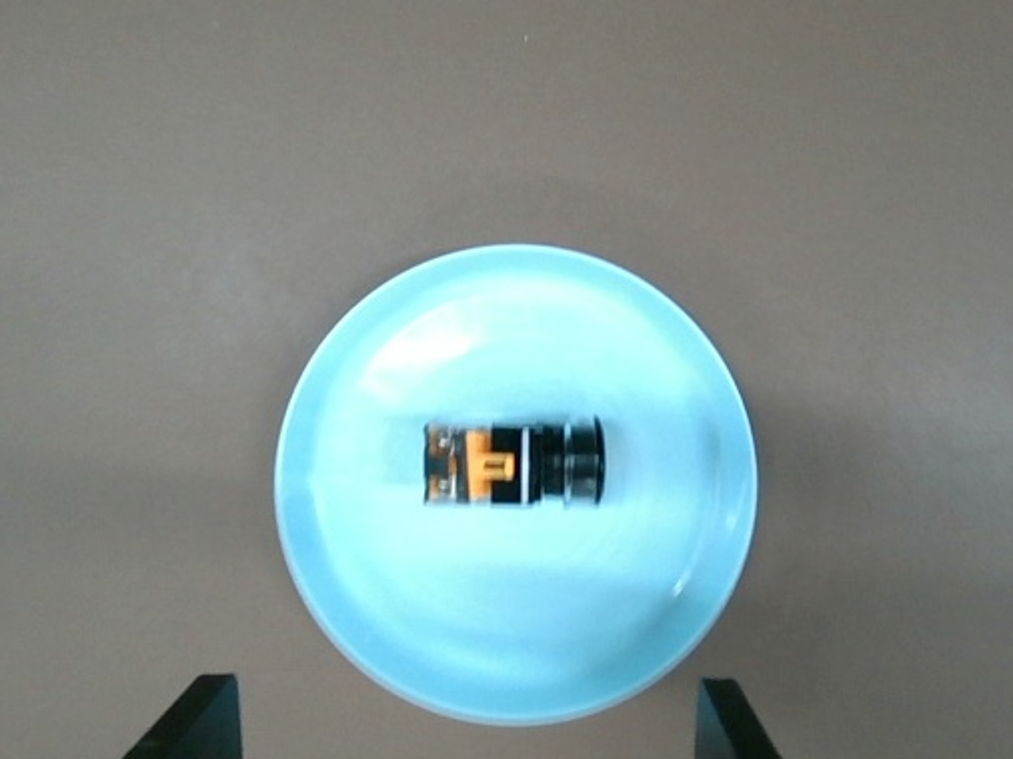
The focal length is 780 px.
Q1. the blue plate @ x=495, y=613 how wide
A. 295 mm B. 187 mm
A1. B

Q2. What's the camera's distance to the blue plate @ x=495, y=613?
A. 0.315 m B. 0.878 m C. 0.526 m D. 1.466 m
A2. A

